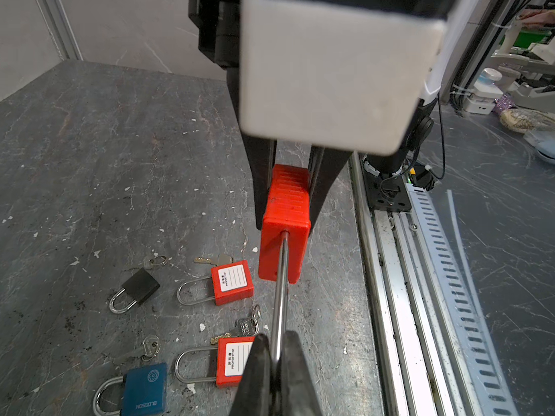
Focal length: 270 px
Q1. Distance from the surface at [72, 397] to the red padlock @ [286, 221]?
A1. 291 millimetres

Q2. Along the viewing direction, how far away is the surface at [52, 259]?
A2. 337 millimetres

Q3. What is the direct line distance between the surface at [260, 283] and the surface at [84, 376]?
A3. 195 millimetres

